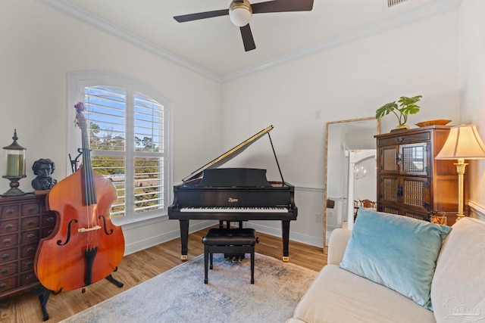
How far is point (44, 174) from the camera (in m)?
1.899
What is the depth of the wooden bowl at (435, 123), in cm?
191.1
